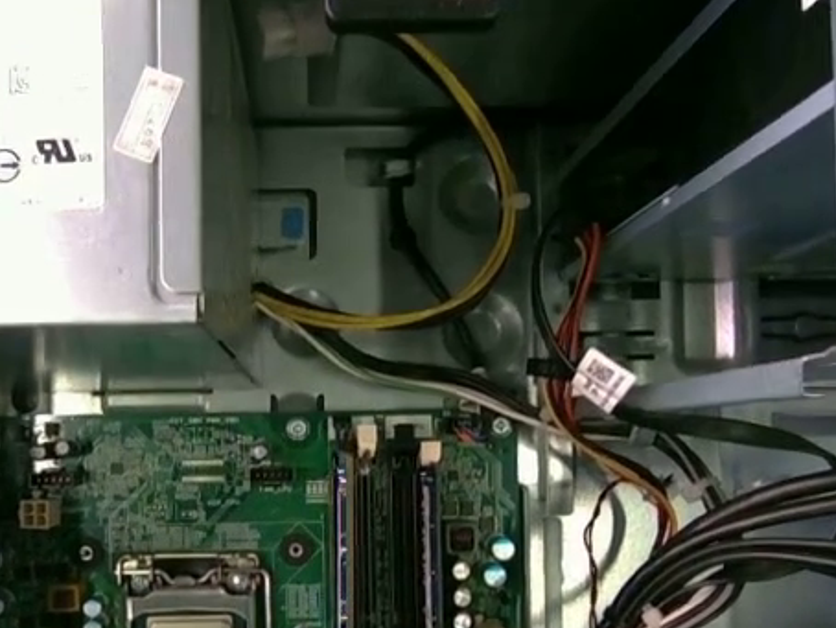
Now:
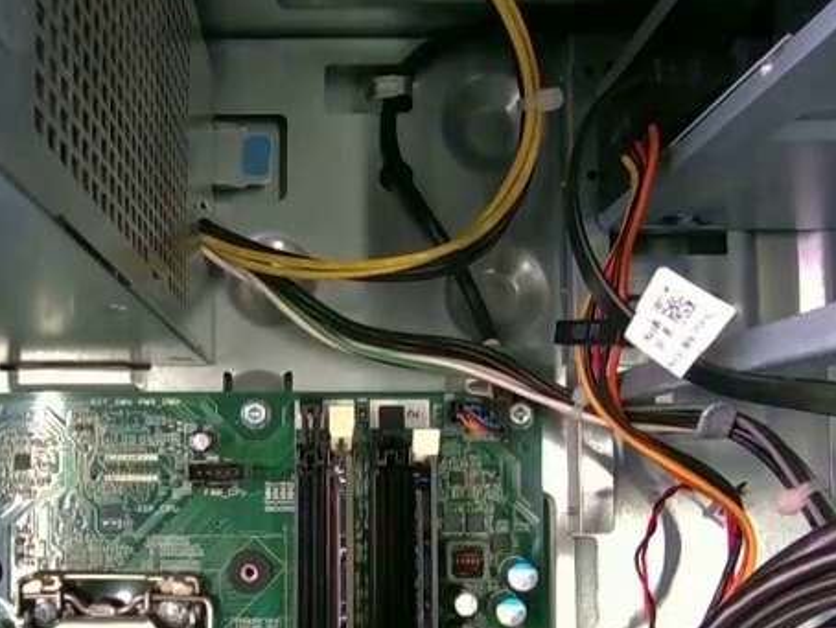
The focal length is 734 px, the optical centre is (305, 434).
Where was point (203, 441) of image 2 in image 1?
[261, 451]
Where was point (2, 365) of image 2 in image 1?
[95, 392]
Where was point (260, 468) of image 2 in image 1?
[302, 470]
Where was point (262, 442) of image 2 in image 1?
[303, 450]
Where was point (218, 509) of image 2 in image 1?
[270, 501]
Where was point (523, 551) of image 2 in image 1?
[504, 529]
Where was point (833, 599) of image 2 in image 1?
[713, 561]
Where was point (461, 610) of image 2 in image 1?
[457, 575]
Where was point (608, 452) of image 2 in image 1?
[568, 452]
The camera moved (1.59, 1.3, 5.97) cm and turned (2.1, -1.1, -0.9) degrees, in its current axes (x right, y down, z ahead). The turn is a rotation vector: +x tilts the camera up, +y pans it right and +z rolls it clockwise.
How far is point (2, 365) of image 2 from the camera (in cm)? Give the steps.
In image 1: (95, 392)
Lens distortion: small
Without the rotation = (95, 392) rotated by (-2.1, 1.1, 0.9) degrees = (111, 416)
Disparity in x = 111 - 2 = 109 px
Pixels from centre = 111 - 305 = -194 px
Depth = (focal length * move right - pixels from centre * move ahead) / disparity = (734 * 1.59 - (-194) * 5.97) / 109 = (1167.06 - (-1158.18)) / 109 = 2325.24 / 109 = 21.3 cm
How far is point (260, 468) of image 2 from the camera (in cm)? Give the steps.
In image 1: (302, 470)
Lens distortion: small
Without the rotation = (302, 470) rotated by (-2.1, 1.1, 0.9) degrees = (315, 497)
Disparity in x = 315 - 260 = 55 px
Pixels from centre = 315 - 305 = 10 px
Depth = (focal length * move right - pixels from centre * move ahead) / disparity = (734 * 1.59 - 10 * 5.97) / 55 = (1167.06 - 59.7) / 55 = 1107.36 / 55 = 20.1 cm
